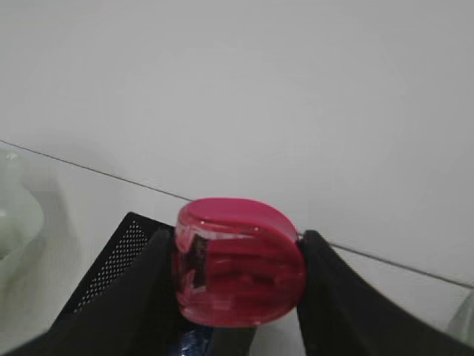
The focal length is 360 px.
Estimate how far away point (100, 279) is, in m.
0.19
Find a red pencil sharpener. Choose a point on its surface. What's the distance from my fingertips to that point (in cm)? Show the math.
Where the fingertips would meet: pixel (235, 240), depth ≈ 12.1 cm
Red pencil sharpener: pixel (239, 261), depth ≈ 10.5 cm
Ahead = object depth - fingertip depth = 10.5 - 12.1 = -1.6 cm
Right of the fingertips ≈ 0.1 cm
Down from the fingertips ≈ 0.3 cm
Total distance = √(ahead² + right² + down²) = √((-1.6)² + 0.1² + 0.3²) = 1.6 cm
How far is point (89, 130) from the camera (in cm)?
41.1
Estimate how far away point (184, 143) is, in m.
0.39
